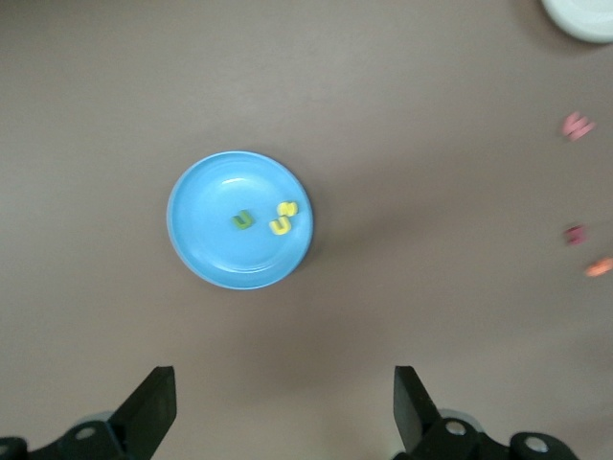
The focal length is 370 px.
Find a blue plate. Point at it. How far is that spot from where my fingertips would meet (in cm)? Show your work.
Where the fingertips would meet: pixel (286, 374), depth: about 16.4 cm
Blue plate: pixel (224, 200), depth: about 52.4 cm
Ahead = object depth - fingertip depth = 52.4 - 16.4 = 36.0 cm
Right of the fingertips: about -10.9 cm
Down from the fingertips: about -10.9 cm
Total distance = sqrt(ahead^2 + right^2 + down^2) = sqrt(36.0^2 + (-10.9)^2 + (-10.9)^2) = 39.2 cm
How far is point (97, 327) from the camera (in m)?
0.583
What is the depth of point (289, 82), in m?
0.488
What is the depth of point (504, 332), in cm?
59.1
